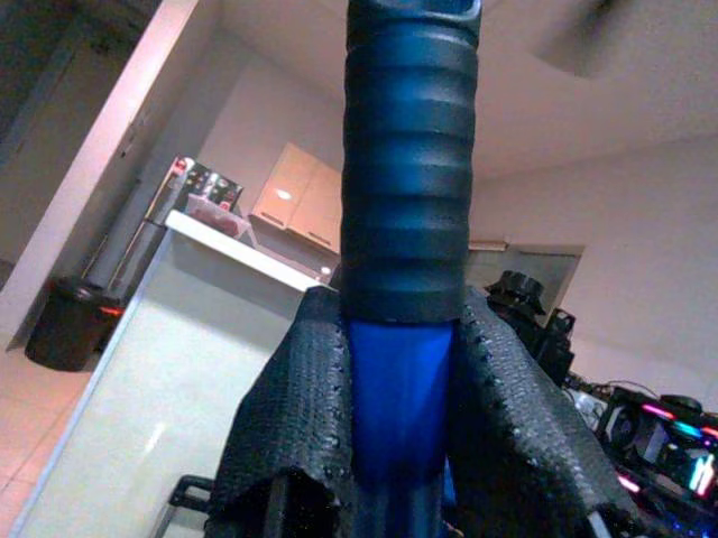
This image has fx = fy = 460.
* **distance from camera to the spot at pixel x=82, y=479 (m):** 1.031
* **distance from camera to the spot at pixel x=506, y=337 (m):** 0.078
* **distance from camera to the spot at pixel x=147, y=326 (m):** 1.049
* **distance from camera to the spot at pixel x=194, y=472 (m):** 1.106
